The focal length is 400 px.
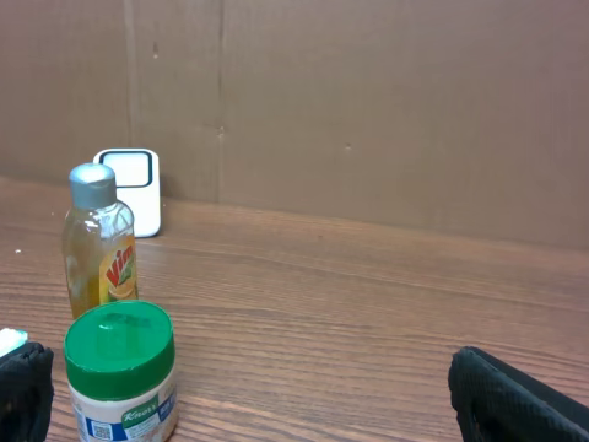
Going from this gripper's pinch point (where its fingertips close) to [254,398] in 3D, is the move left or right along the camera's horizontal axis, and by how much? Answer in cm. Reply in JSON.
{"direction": "left", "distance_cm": 2.3}

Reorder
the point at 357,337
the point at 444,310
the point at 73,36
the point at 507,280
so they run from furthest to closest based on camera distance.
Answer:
the point at 73,36 → the point at 507,280 → the point at 444,310 → the point at 357,337

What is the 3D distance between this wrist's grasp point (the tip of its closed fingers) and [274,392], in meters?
0.245

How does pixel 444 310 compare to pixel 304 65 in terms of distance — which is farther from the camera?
pixel 304 65

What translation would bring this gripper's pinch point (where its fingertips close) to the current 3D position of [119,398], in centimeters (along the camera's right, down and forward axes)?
(-9.2, 6.7, 12.5)

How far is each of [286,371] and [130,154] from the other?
38.1 cm

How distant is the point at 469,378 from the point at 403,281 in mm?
409

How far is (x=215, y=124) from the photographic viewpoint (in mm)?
592

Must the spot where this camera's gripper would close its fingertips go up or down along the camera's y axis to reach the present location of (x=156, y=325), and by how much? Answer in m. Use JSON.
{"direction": "down", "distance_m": 0.033}

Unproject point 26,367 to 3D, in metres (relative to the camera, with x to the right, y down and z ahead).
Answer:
(-0.058, 0.032, 0.080)

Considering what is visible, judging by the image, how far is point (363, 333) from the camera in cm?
39.3

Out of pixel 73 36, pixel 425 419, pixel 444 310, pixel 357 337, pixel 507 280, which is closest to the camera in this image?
pixel 425 419

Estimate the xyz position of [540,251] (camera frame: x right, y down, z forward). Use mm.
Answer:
(350, 43, 598)

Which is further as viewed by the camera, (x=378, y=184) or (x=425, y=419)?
(x=378, y=184)

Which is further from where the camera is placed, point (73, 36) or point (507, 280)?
point (73, 36)

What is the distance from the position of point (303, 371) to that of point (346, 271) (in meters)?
0.177

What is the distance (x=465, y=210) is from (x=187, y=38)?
47.1 cm

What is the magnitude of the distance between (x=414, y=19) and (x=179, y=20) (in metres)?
0.310

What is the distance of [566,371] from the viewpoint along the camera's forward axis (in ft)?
1.242

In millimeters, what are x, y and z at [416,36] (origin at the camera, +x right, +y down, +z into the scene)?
(154, -235, 517)

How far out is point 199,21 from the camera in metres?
0.534

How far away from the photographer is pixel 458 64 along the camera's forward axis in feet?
1.724

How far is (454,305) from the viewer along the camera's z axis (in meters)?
0.454

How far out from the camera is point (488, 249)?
0.586 m

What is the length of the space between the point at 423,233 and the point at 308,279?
0.764ft

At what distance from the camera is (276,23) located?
1.727 ft

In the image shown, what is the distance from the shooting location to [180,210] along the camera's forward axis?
1.996ft
